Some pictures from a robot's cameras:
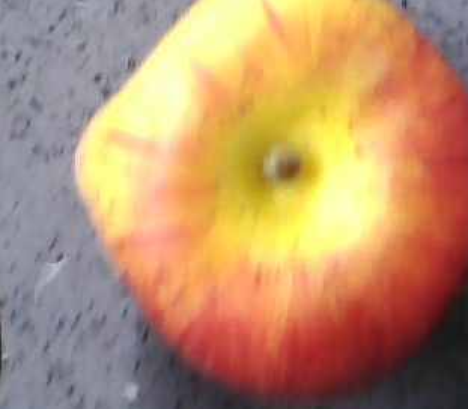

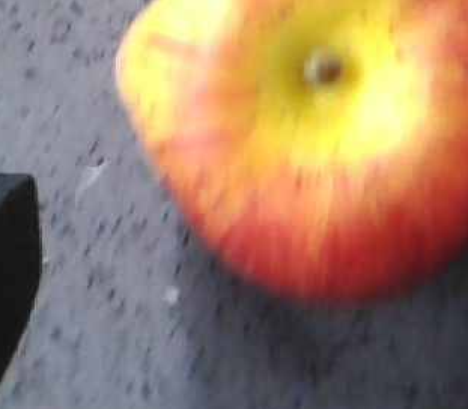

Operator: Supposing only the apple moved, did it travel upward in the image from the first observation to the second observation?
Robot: Yes.
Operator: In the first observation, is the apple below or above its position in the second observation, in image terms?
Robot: Below.
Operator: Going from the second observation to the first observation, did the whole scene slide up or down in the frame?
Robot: Down.
